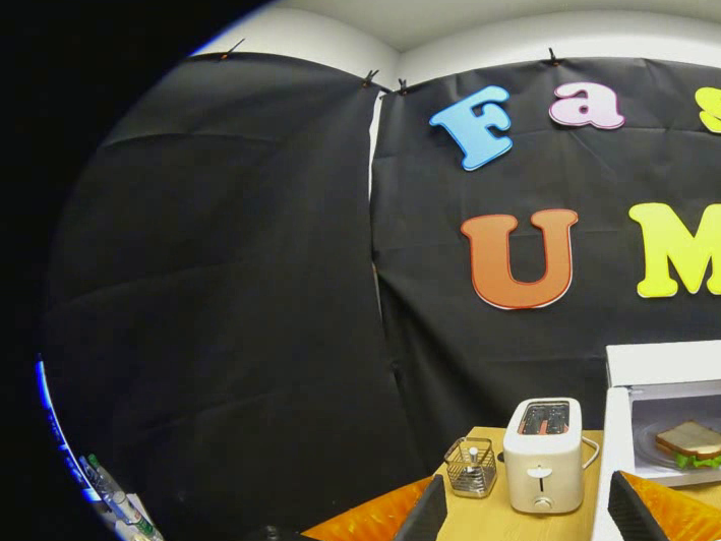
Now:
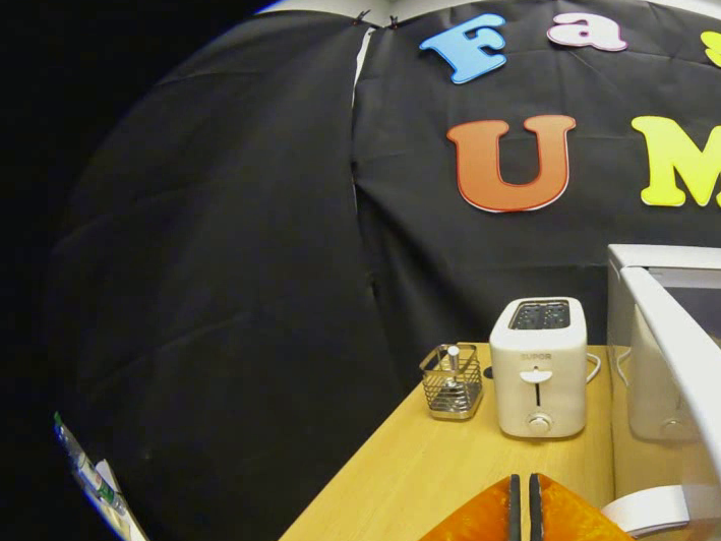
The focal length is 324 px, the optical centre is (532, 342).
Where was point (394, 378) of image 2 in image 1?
[414, 451]
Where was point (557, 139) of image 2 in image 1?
[561, 236]
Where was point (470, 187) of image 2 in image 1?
[484, 284]
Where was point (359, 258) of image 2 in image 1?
[384, 346]
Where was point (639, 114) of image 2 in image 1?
[635, 201]
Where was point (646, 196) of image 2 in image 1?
[642, 289]
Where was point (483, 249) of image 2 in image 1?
[496, 341]
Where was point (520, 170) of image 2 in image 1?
[528, 267]
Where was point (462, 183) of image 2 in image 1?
[476, 280]
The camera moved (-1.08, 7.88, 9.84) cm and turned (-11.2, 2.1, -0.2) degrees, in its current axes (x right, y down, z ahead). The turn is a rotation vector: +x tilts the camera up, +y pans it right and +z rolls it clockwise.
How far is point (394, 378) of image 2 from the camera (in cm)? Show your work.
Same point in image 1: (414, 451)
Lens distortion: too large to triangulate
Depth by eye ~ 80.2 cm
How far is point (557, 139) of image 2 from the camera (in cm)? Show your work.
Same point in image 1: (561, 236)
Lens distortion: too large to triangulate
Depth by eye ~ 62.8 cm
